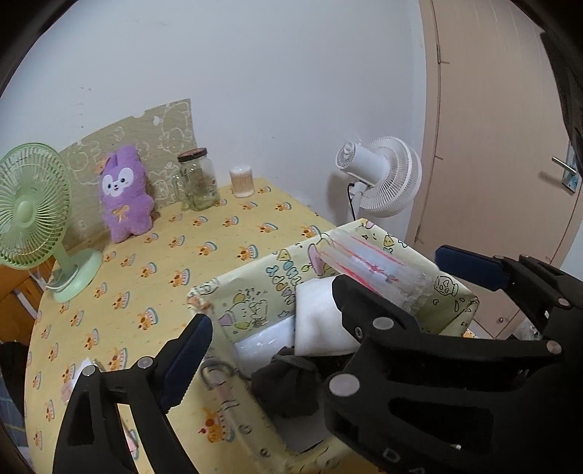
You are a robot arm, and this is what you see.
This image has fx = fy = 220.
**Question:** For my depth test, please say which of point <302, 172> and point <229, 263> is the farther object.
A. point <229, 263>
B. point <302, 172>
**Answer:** B

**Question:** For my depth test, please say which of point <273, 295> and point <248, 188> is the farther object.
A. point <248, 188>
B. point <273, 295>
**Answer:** A

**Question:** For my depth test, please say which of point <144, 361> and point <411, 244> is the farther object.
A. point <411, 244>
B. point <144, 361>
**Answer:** A

